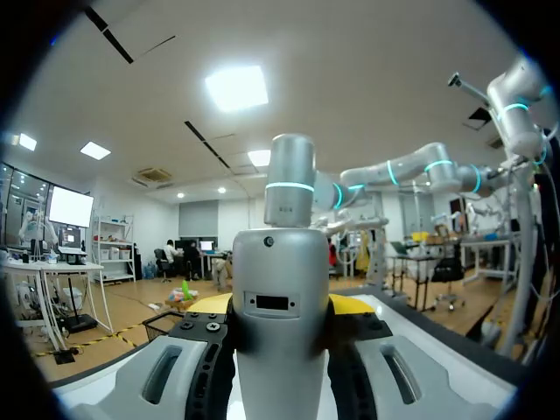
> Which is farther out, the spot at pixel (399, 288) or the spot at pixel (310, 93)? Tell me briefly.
The farther one is the spot at pixel (399, 288).
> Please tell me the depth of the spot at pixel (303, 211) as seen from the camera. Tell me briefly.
That's 0.35 m.
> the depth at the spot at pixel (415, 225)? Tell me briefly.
4.25 m or so.
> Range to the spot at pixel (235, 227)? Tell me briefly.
5.17 m, roughly.
